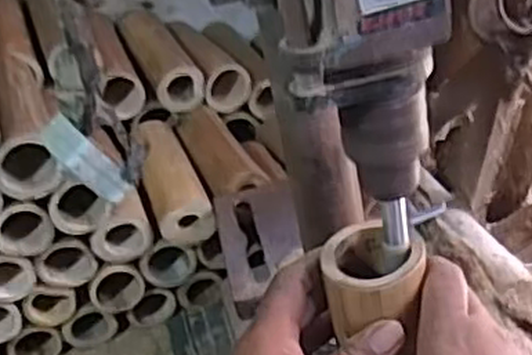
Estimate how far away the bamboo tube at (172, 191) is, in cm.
82.1
